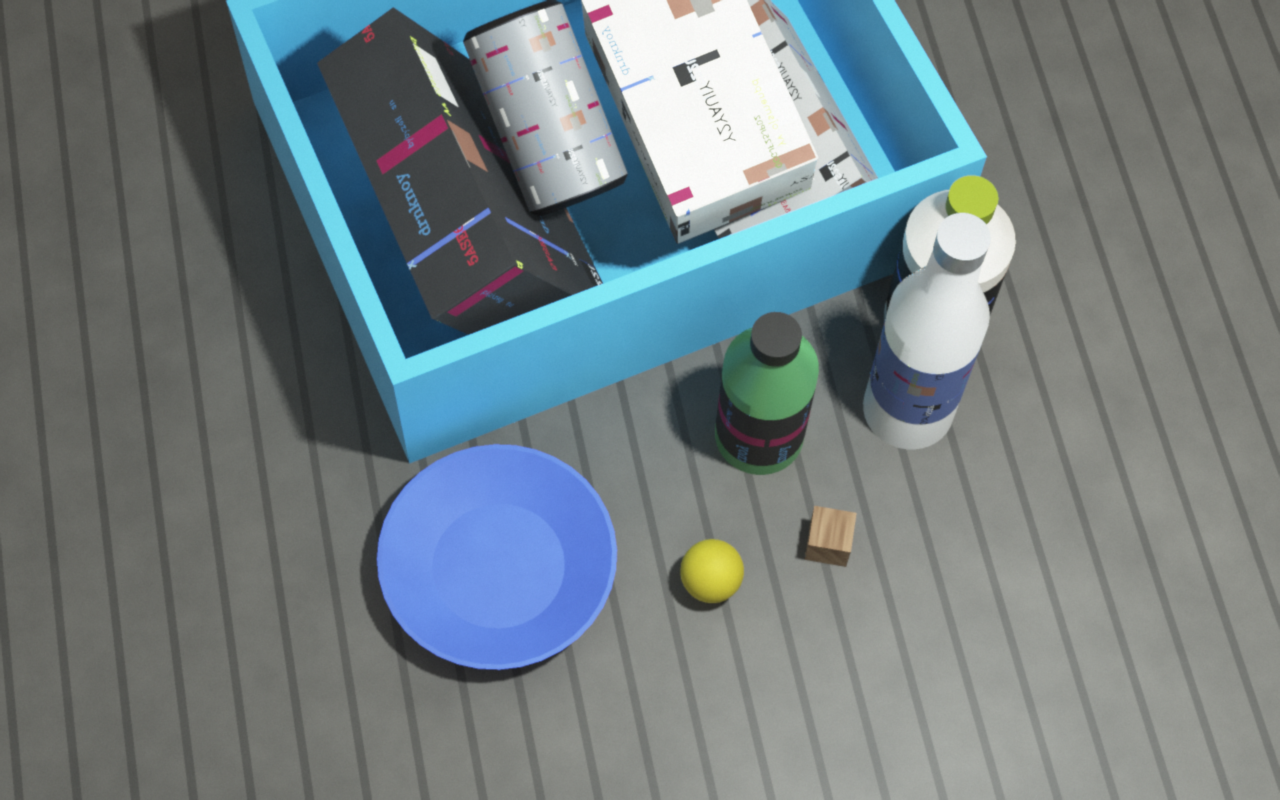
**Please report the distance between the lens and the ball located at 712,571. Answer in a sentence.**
It's 4.3 feet away.

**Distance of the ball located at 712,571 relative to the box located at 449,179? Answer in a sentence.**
It comes to 0.9 feet.

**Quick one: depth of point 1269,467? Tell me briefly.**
4.5 feet from the camera.

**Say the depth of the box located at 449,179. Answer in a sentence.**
Its depth is about 4.2 feet.

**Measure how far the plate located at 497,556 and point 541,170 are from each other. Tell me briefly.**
Somewhere around 0.8 feet.

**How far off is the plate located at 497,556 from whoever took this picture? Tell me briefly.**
Maybe 4.4 feet.

